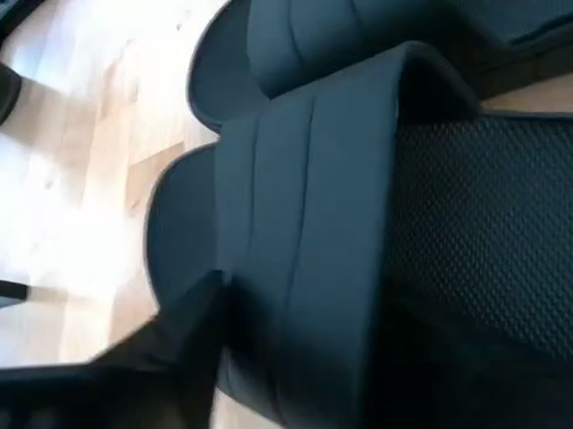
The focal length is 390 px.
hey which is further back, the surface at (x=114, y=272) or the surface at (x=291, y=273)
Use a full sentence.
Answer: From the camera's viewpoint, the farther of the surface at (x=114, y=272) and the surface at (x=291, y=273) is the surface at (x=114, y=272).
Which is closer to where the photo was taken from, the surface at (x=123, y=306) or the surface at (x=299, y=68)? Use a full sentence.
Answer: Of the surface at (x=123, y=306) and the surface at (x=299, y=68), the one in front from the camera's view is the surface at (x=299, y=68).
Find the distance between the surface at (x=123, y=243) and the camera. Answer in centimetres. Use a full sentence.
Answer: Looking through the camera, the surface at (x=123, y=243) is about 21.8 centimetres away.
